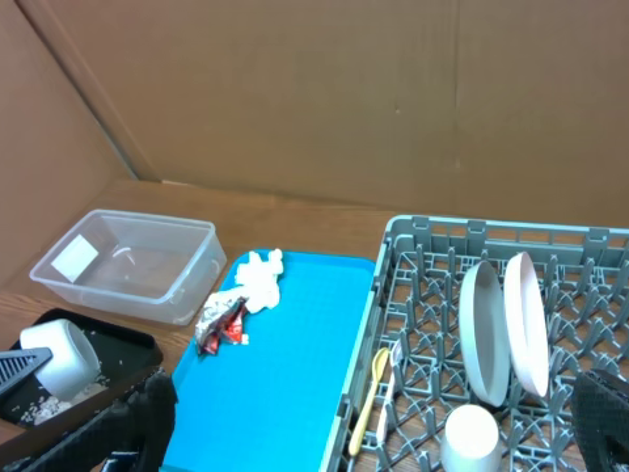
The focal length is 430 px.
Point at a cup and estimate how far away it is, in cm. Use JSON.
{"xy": [68, 373], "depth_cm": 56.7}
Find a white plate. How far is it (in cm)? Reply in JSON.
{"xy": [478, 355], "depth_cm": 50.5}
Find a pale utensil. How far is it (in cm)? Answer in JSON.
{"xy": [380, 359], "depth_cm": 63.3}
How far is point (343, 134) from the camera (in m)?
0.808
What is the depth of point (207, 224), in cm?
80.3
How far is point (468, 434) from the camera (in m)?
0.464
